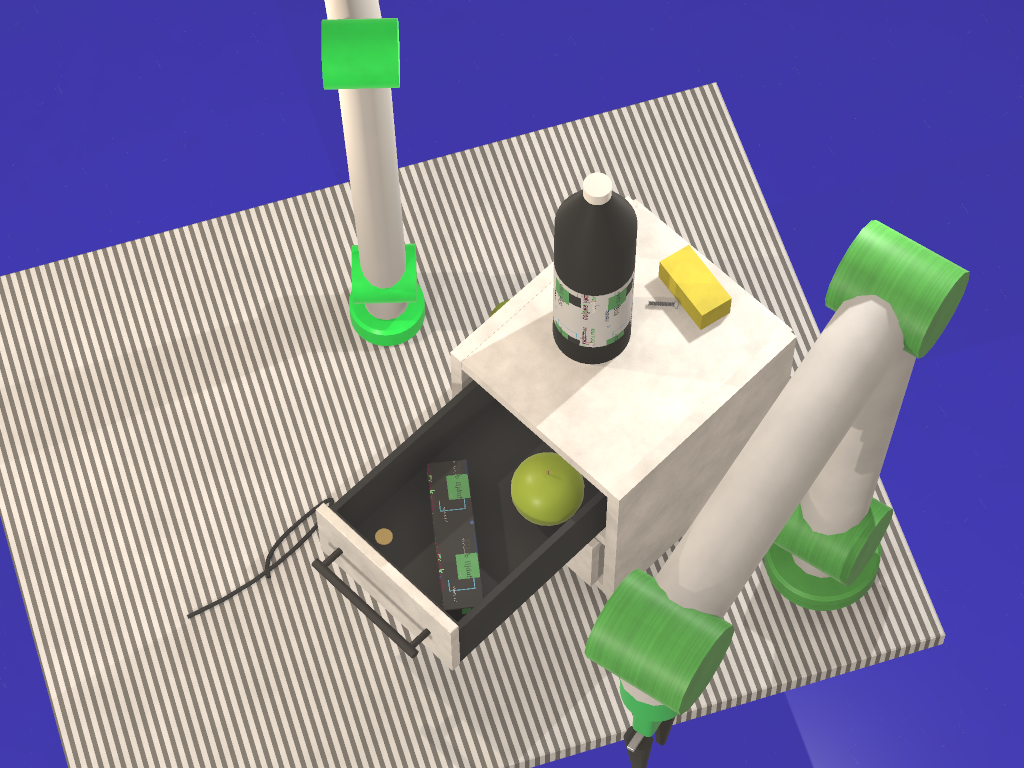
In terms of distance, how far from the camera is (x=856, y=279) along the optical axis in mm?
3242

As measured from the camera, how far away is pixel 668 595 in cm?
314.0

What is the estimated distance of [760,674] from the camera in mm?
3674

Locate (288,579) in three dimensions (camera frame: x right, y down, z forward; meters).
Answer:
(-0.261, 0.228, 3.732)

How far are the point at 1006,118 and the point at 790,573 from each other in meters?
1.376

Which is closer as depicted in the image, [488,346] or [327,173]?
[488,346]

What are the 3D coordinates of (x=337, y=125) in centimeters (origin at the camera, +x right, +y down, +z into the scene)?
(-26.5, -39.2, 484.3)

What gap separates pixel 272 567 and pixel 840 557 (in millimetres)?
664

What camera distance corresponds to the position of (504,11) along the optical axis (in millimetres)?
4940

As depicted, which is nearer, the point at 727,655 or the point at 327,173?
the point at 727,655

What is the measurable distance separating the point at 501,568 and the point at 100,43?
1.645m

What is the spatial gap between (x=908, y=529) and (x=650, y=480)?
1.091 meters

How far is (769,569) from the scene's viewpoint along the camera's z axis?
3711 millimetres

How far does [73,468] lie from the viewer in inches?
149.63

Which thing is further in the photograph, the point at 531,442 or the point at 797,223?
the point at 797,223

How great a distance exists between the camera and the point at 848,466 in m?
3.485

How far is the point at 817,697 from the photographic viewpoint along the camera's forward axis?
4.405 m
